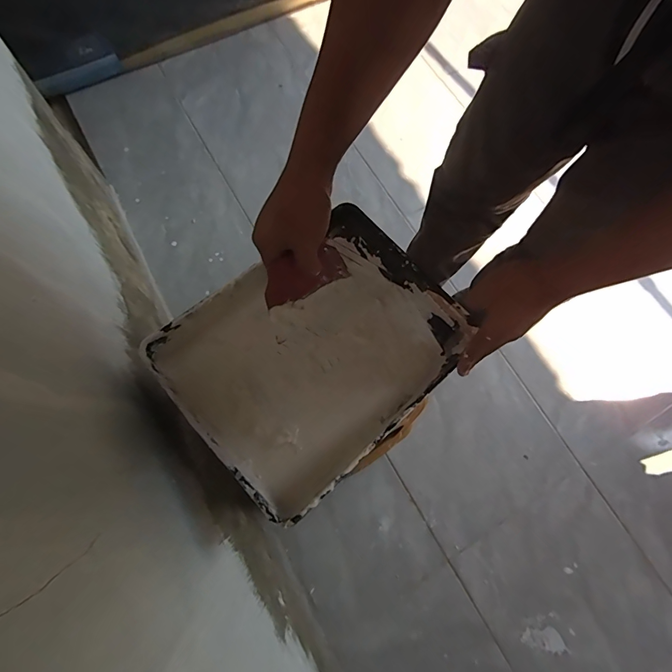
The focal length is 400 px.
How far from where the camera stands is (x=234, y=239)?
108.5 centimetres

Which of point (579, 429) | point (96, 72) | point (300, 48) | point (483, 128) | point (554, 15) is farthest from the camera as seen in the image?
point (300, 48)

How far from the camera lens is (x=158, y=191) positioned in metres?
1.124

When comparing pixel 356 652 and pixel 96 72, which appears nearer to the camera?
pixel 356 652

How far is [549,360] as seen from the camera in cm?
105.2

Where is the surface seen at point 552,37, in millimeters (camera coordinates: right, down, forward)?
(233, -321, 428)

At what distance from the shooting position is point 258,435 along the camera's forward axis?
1.632 ft

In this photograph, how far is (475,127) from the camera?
1.897 ft

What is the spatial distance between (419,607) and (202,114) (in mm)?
1418

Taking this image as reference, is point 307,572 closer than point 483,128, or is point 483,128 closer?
point 483,128

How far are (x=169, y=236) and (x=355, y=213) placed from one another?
2.292 feet

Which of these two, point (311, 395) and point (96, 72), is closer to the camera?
point (311, 395)

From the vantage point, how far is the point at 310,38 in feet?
4.348

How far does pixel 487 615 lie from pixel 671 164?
35.71 inches

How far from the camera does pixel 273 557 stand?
2.471 feet

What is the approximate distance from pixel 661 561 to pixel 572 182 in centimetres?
89.6

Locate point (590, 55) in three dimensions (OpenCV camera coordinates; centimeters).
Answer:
(25.0, -27.6, 39.2)

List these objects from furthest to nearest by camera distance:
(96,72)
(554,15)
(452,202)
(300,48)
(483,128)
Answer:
(300,48)
(96,72)
(452,202)
(483,128)
(554,15)

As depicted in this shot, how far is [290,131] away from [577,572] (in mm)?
1360

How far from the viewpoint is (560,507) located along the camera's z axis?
3.049 feet

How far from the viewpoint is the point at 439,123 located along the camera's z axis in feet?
3.881

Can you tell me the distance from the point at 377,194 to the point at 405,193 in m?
0.138

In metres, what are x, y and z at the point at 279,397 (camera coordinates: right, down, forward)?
(-0.073, 0.079, 0.516)
